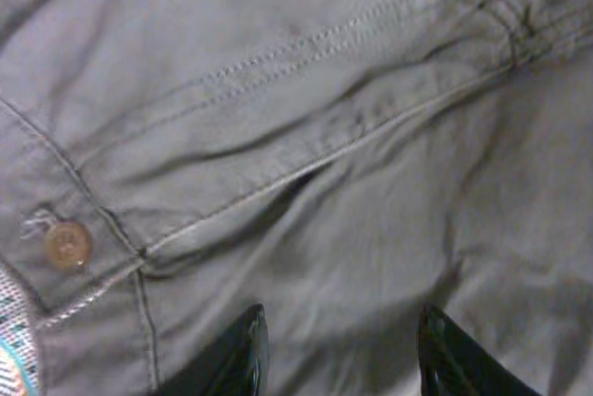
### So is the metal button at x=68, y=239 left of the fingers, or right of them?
left

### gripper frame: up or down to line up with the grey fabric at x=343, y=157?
up

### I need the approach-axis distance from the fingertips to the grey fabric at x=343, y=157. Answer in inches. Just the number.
2.7

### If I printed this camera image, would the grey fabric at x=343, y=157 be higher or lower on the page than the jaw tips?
higher

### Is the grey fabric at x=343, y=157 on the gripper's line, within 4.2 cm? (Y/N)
Y

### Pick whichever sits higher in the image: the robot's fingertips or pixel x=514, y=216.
pixel x=514, y=216

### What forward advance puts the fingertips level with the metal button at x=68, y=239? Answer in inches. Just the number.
1.5

